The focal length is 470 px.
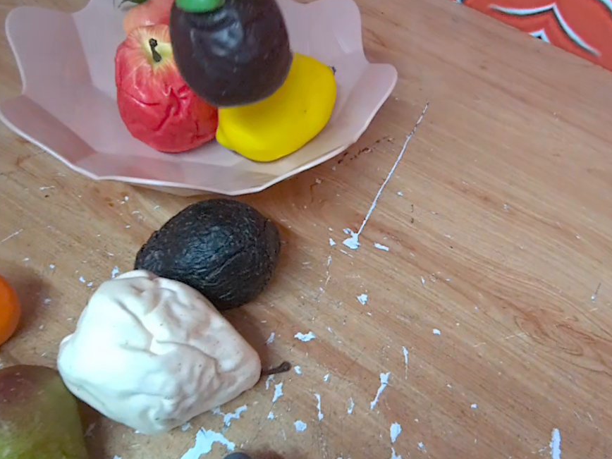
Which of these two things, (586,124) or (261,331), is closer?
(261,331)

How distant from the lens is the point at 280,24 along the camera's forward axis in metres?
0.24

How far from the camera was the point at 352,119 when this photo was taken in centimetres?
34.6

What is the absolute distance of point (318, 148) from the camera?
0.33 metres

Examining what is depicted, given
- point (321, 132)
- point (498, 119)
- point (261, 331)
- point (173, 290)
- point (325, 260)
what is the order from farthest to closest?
point (498, 119) → point (321, 132) → point (325, 260) → point (261, 331) → point (173, 290)

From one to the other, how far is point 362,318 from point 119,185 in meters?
0.20

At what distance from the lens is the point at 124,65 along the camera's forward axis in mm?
325

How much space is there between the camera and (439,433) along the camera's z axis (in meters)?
0.25

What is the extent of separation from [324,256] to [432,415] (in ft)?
0.40

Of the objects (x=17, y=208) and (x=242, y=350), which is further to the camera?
(x=17, y=208)

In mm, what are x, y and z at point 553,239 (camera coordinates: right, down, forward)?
(189, 7, 341)

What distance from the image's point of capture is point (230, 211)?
0.885 feet

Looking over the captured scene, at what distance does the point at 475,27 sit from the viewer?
0.53 meters

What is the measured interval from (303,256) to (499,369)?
14.3cm

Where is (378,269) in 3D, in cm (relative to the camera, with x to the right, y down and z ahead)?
(5.0, 2.6, 31.8)

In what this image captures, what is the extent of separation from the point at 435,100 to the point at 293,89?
0.586ft

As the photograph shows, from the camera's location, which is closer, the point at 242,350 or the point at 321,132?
the point at 242,350

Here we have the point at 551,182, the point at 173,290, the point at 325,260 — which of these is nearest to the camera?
the point at 173,290

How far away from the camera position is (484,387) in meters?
0.27

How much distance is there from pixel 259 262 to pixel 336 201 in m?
0.11

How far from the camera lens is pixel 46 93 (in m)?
0.34

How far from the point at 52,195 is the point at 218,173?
0.359 feet

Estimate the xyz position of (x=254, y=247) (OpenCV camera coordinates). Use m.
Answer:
(-0.026, 0.010, 0.264)
